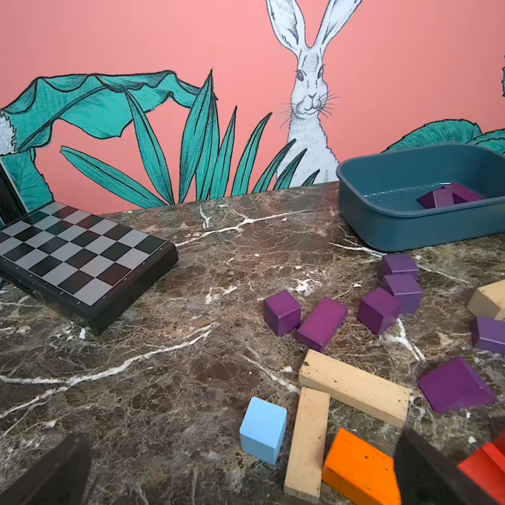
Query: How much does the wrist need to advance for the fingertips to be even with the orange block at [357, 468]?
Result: 6.8 centimeters
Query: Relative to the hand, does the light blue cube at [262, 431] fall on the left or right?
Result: Right
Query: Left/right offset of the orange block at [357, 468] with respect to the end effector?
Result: Right: 7.9 centimeters
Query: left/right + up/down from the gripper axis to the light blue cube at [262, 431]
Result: Right: 1.6 centimeters, then down: 11.5 centimeters
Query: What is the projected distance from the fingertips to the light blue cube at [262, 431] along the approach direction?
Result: 9.2 centimeters
